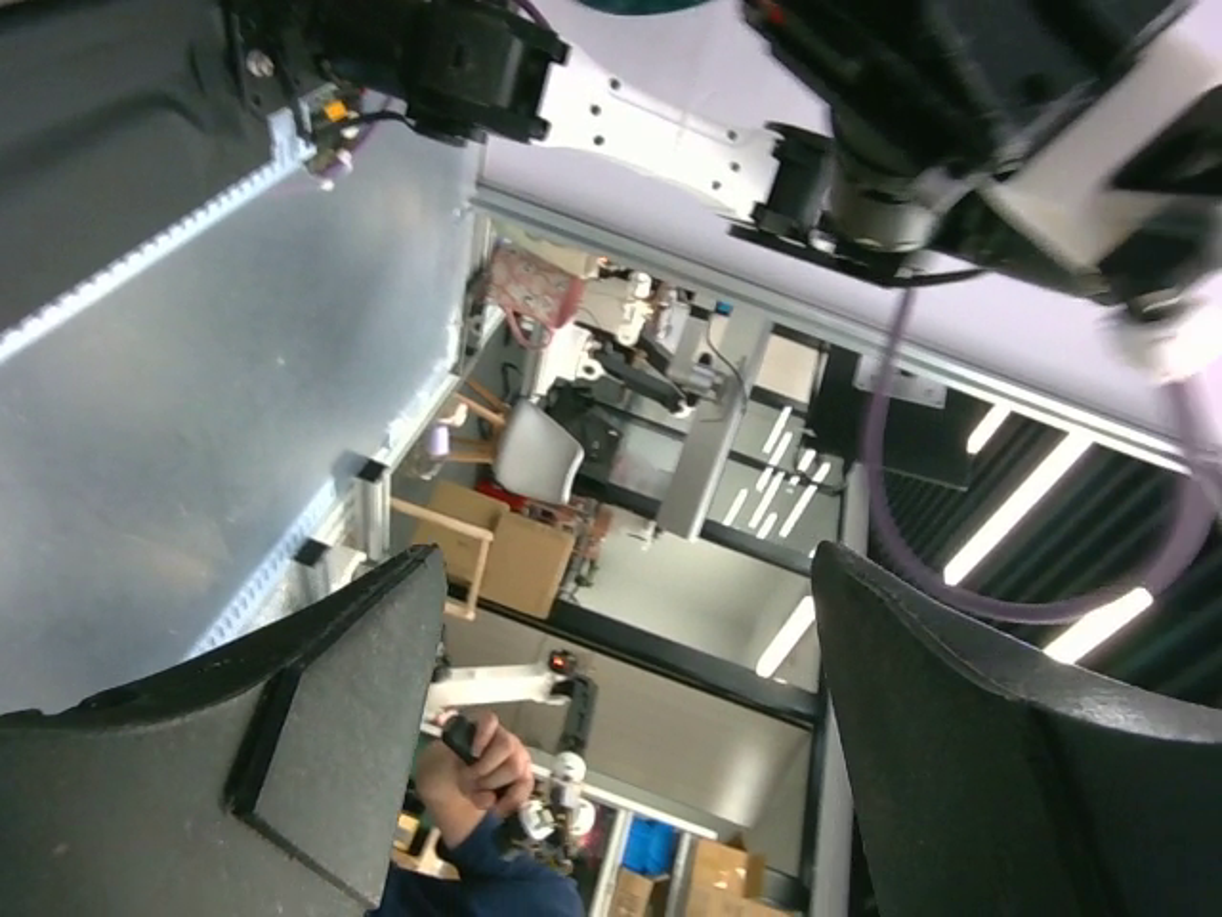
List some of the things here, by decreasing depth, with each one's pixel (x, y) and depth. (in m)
cardboard box: [449, 499]; 4.233 m
cardboard box: [527, 562]; 4.196 m
white chair: [529, 453]; 3.832 m
fluorescent ceiling light: [984, 541]; 3.601 m
cardboard box: [726, 868]; 3.500 m

